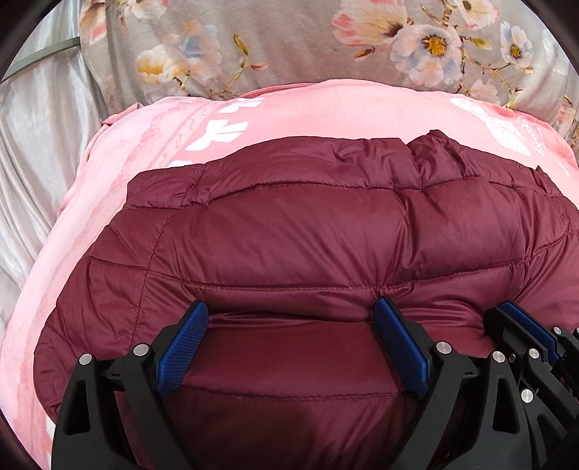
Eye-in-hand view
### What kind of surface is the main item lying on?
A pink patterned cloth

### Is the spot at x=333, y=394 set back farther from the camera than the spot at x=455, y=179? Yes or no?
no

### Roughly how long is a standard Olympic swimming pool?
An Olympic swimming pool is 50 metres long.

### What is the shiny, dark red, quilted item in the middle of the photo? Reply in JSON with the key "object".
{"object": "puffer jacket"}

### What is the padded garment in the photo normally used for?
Keeping warm

